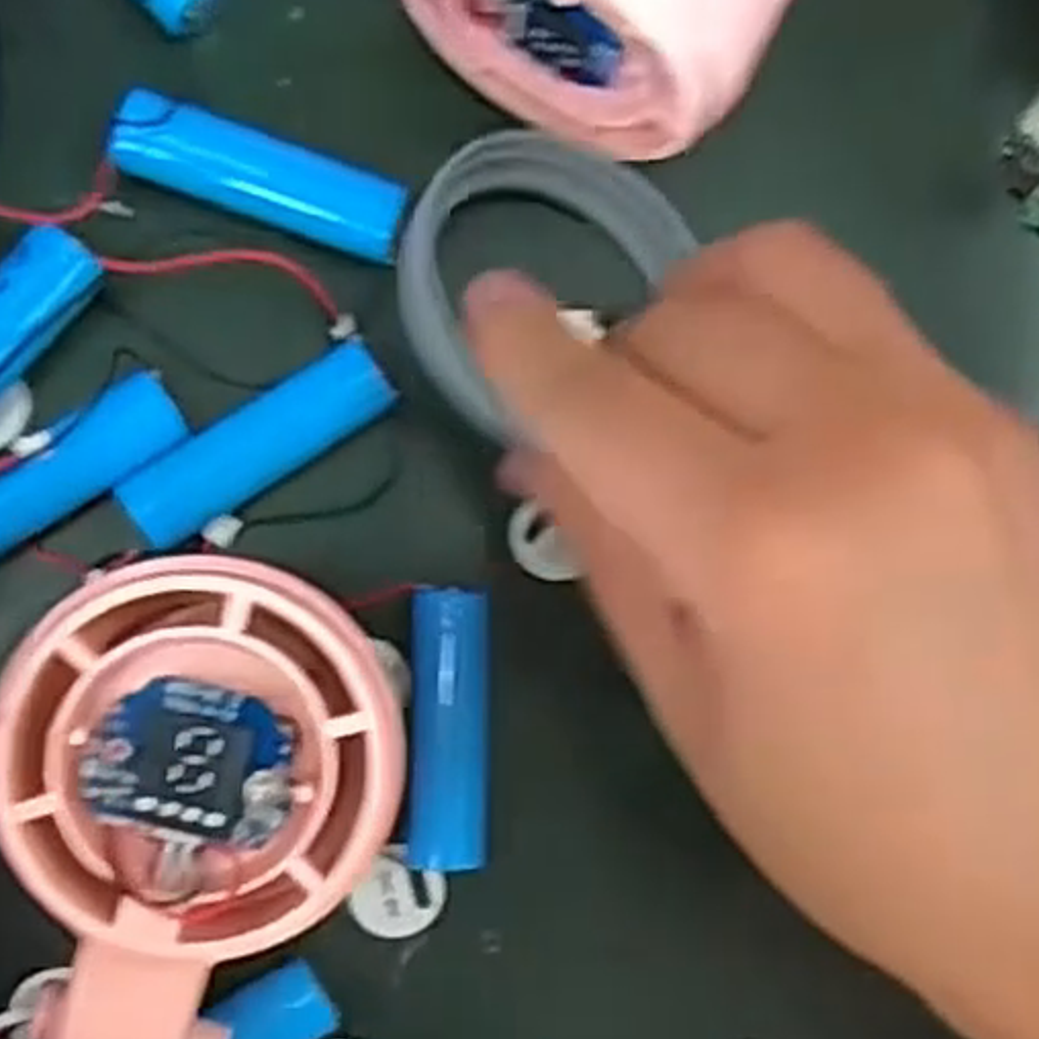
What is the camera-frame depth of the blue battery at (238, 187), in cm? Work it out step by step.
Opposite edges: (112, 123), (401, 229)
Actual span across the view ≈ 5.3 cm
Span in the image = √((401 - 112)² + (229 - 123)²) = 308 px
Focal length ≈ 1390 px
Depth = focal length × actual span / span in the image = 1390 × 5.3 / 308 = 23.9 cm
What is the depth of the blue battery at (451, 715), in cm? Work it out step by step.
Opposite edges: (453, 588), (444, 876)
Actual span across the view ≈ 5.1 cm
Span in the image = √((453 - 444)² + (876 - 588)²) = 288 px
Depth = focal length × actual span / span in the image = 1390 × 5.1 / 288 = 24.6 cm
